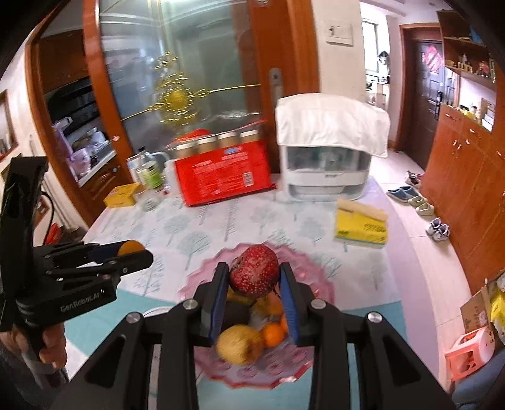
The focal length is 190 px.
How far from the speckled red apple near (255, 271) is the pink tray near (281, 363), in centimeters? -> approx 24.6 centimeters
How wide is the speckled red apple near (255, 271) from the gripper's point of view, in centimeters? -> Somewhere near 2.8 centimeters.
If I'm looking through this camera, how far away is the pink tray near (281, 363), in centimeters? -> Its depth is about 23.8 centimeters.
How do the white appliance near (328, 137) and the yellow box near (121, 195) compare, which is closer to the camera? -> The white appliance, I think.
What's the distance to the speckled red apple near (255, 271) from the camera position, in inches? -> Approximately 4.1 inches.
